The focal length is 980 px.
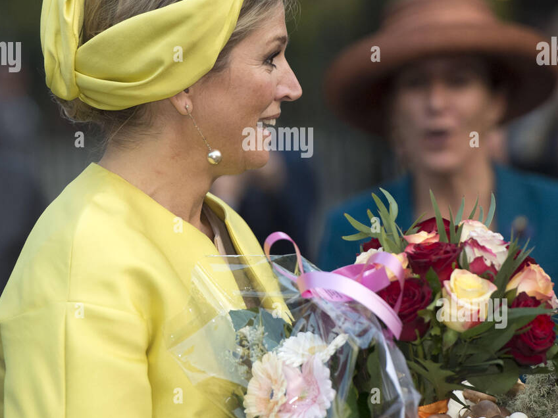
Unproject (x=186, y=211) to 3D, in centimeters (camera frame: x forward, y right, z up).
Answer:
(255, -24, -1)

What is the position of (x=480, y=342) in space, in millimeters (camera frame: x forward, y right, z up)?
(2156, 442, -292)

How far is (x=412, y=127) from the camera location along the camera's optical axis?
449 centimetres

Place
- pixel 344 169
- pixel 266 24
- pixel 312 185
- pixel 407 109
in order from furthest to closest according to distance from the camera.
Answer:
pixel 344 169, pixel 312 185, pixel 407 109, pixel 266 24

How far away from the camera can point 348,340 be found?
2.05m

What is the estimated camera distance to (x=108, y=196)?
236cm

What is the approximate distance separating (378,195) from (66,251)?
347 centimetres

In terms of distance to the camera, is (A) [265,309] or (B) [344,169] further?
(B) [344,169]

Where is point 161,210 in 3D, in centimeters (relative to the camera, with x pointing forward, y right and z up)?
(243, -29, 0)

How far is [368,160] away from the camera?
9.40 metres

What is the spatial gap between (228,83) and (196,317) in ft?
2.17

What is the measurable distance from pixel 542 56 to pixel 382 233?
255 centimetres

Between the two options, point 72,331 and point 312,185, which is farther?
point 312,185

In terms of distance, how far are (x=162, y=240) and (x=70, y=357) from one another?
0.41m

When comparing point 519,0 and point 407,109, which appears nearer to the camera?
point 407,109

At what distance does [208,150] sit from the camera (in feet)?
8.30

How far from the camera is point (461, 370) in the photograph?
218 cm

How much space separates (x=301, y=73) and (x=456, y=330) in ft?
26.0

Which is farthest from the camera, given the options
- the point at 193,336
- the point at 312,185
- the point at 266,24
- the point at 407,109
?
the point at 312,185

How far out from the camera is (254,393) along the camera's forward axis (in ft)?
6.71

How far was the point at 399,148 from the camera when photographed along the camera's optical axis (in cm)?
475

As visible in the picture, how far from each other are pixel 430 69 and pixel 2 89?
5.10m

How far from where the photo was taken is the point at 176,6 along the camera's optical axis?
88.3 inches
